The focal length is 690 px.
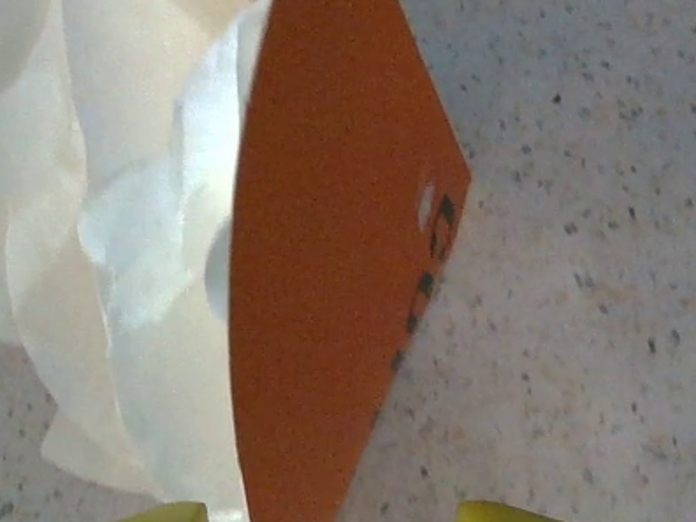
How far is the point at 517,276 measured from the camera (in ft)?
0.660

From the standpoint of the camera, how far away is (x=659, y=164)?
0.204 m

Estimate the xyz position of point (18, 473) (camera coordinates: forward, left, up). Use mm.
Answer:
(204, 101, -65)

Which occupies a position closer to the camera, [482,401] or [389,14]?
[389,14]

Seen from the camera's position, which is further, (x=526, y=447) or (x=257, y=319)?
(x=526, y=447)

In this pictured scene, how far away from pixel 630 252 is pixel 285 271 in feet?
0.446

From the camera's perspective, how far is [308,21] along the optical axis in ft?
0.280

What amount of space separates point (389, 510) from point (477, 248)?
79 millimetres

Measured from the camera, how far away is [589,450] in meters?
0.190

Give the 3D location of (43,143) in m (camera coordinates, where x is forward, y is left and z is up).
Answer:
(0.110, 0.049, 0.019)

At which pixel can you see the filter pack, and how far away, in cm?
(336,241), 11.1 cm

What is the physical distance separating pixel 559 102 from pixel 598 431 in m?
0.097

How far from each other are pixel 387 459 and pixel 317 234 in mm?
109

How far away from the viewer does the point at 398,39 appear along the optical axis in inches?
4.48

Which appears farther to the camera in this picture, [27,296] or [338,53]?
[27,296]

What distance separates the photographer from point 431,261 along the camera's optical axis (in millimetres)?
175

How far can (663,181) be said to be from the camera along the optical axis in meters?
0.202

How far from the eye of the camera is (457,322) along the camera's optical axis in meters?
0.200
